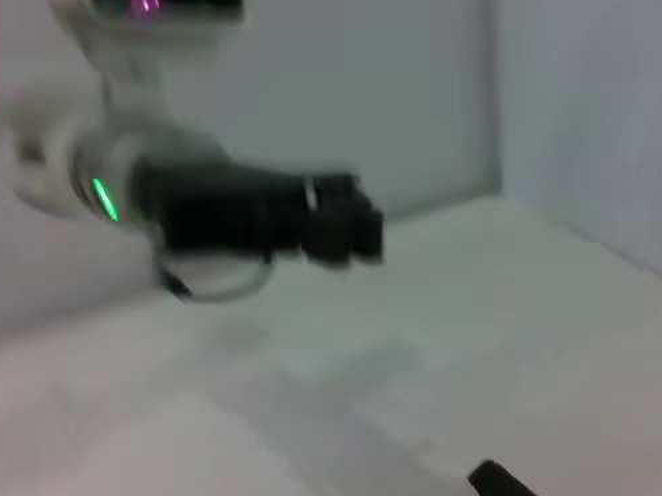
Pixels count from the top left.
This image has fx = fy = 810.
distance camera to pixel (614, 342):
632 millimetres
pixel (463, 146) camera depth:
859 millimetres
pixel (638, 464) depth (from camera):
516 millimetres
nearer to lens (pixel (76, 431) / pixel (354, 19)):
pixel (76, 431)
